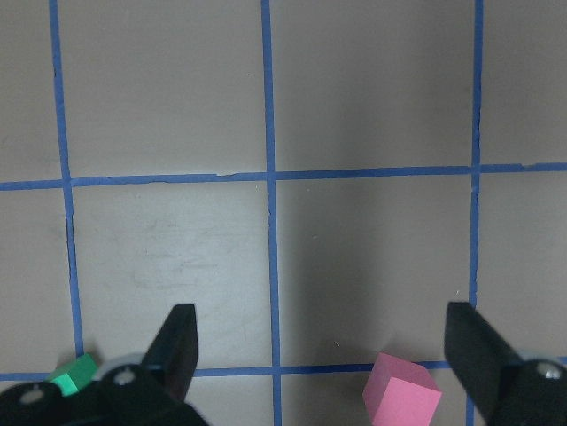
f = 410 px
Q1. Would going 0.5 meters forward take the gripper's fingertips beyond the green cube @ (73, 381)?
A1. yes

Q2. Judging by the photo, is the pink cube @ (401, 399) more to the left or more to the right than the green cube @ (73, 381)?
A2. right

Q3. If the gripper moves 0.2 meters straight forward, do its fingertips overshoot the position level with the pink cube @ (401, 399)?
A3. no

